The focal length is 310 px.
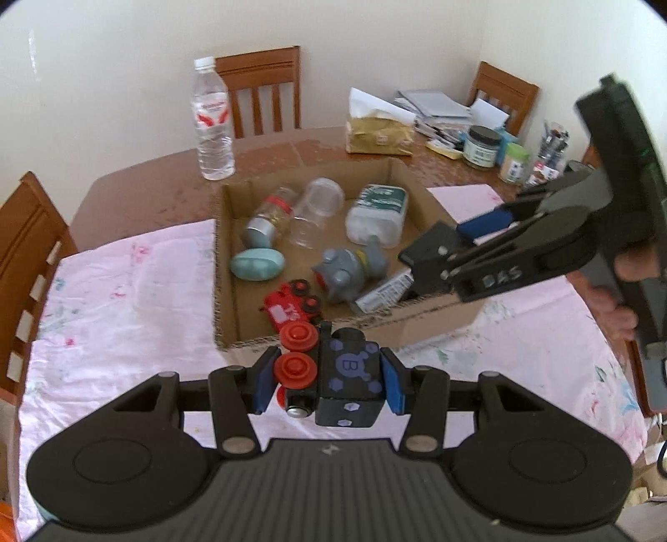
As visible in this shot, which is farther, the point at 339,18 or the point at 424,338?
the point at 339,18

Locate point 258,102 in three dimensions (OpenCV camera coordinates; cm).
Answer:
(-28.3, -70.6, 106.6)

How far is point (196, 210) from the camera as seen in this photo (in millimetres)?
450

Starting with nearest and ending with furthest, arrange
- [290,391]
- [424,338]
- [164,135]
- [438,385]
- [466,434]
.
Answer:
1. [438,385]
2. [290,391]
3. [466,434]
4. [424,338]
5. [164,135]

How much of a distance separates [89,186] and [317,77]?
1.144 metres

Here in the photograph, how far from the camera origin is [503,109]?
110.4 cm

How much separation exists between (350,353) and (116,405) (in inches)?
3.84

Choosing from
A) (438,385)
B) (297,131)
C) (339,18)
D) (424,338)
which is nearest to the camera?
(438,385)

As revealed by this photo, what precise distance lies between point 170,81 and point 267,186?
3.271ft

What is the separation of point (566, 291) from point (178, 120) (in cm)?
136.8

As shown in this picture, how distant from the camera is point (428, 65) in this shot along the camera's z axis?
1.165 metres

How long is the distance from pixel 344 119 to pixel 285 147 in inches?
33.80

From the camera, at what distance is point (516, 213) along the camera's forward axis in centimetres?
22.3

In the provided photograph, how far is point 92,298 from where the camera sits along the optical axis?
32.6 centimetres

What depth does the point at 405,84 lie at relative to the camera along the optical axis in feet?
4.020

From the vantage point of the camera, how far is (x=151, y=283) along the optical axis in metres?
0.345

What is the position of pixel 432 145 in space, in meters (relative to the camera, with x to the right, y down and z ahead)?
(0.219, -0.290, 0.597)

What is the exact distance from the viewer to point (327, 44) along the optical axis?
1.001 metres

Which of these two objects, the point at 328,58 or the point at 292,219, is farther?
the point at 328,58

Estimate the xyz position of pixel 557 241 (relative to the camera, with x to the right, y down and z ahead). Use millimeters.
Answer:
(101, -17, 110)

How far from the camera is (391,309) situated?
0.236 metres

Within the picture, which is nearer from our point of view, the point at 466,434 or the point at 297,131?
the point at 466,434

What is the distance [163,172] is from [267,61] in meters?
0.751
